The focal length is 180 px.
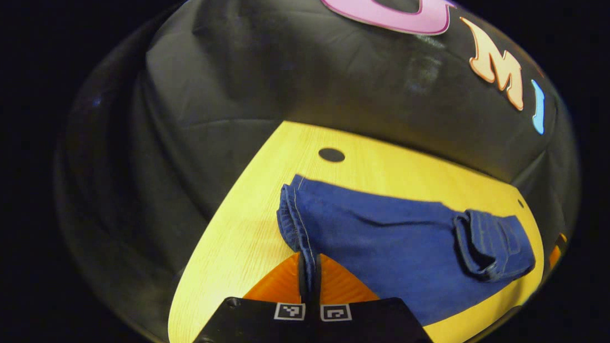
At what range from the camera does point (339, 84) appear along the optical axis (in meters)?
0.34

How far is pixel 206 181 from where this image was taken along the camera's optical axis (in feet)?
1.92

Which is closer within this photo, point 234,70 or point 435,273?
point 435,273

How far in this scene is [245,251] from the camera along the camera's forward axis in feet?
0.60

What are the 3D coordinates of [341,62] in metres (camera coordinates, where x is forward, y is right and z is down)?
(0.297, 0.072, -0.258)

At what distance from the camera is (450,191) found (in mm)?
315

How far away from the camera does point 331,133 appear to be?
1.429 feet

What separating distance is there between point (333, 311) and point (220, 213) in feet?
0.70

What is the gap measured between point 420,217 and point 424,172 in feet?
0.59

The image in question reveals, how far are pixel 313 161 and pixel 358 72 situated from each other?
0.24 m

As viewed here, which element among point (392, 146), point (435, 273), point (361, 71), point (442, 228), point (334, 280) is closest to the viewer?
point (334, 280)

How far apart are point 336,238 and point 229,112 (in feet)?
1.35

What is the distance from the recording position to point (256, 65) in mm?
321

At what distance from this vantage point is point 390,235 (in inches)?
8.16

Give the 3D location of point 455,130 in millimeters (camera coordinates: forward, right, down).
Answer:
(338, 396, -136)

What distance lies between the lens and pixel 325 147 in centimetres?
38.4

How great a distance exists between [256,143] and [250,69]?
23.5 cm

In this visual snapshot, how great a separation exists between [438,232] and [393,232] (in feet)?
0.30

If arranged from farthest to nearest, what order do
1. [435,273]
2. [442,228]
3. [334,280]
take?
[442,228], [435,273], [334,280]

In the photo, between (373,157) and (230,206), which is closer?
(230,206)

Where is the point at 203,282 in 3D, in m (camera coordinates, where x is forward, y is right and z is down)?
(0.140, -0.120, 0.139)

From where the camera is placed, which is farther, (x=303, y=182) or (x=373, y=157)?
(x=373, y=157)

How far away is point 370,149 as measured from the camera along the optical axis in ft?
1.32
